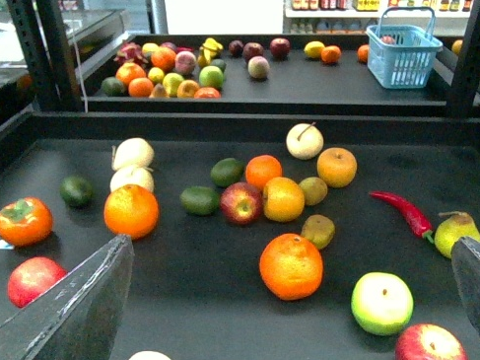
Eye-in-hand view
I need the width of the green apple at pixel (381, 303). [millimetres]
roughly 85 mm
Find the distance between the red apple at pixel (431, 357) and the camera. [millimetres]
roughly 466 mm
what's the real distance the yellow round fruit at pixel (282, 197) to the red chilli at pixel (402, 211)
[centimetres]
roughly 25.3 cm
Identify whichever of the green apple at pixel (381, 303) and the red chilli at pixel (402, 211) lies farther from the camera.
the red chilli
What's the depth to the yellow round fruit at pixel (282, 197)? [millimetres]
roughly 747 mm
